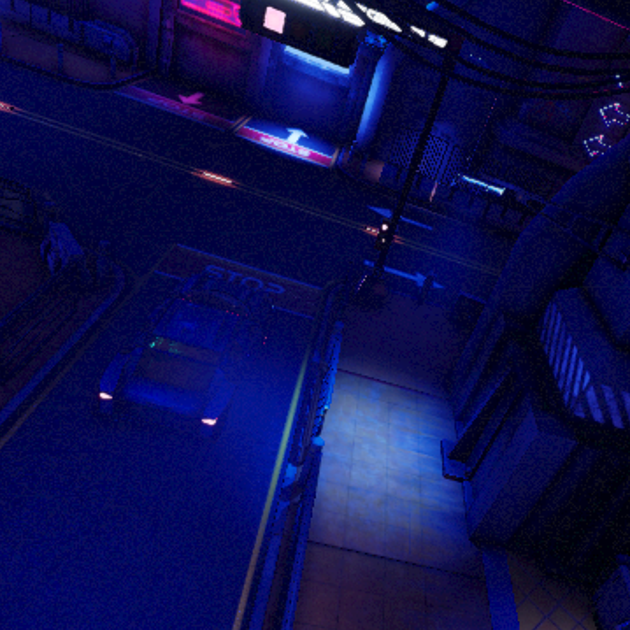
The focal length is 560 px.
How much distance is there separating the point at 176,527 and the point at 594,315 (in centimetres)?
782

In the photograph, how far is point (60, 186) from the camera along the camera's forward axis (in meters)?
17.9

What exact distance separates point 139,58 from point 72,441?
86.0ft

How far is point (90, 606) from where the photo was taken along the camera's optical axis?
765 centimetres

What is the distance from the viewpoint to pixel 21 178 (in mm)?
17749

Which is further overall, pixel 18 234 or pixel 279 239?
pixel 279 239

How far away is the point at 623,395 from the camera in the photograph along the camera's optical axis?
8.34 m

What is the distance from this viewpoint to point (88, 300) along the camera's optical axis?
13.2m

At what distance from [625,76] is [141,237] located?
12.5m

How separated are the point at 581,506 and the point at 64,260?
11.6m

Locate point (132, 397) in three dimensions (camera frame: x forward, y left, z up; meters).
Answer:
(9.38, 2.78, -1.36)

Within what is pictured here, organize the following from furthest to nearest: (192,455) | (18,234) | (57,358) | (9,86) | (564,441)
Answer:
(9,86) → (18,234) → (57,358) → (192,455) → (564,441)

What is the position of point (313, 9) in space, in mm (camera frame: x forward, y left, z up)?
(13444, -114, 6695)

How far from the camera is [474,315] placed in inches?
655

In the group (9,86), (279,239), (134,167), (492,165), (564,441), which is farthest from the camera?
(492,165)

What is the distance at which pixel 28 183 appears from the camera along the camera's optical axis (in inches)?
692

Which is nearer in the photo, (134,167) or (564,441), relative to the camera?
(564,441)

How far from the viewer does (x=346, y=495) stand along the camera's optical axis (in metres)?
9.96

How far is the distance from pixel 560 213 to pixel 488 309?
275 cm

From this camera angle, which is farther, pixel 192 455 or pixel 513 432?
pixel 192 455

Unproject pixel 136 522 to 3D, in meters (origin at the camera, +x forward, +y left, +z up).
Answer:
(8.88, 2.66, -3.21)

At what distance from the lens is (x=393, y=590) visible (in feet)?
27.7

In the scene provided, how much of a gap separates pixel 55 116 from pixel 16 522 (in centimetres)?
1773
